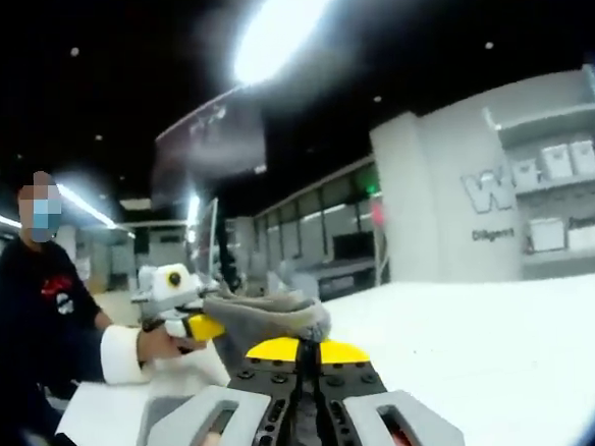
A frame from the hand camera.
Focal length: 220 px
**Can you tell how far the spot at (437, 385) is from the camera?
(A) 2.02 m
(B) 0.19 m
(C) 0.92 m
(D) 0.42 m**
B

**Next: depth of the spot at (424, 177) minus depth of the spot at (450, 378).
(A) 4.13 m
(B) 2.10 m**
B

**which is nearer, the spot at (193, 97) or the spot at (413, 264)
(A) the spot at (193, 97)
(B) the spot at (413, 264)**
A

**camera-to-spot at (411, 131) minus camera-to-spot at (212, 162)?
(A) 1.78 m
(B) 3.85 m**
A

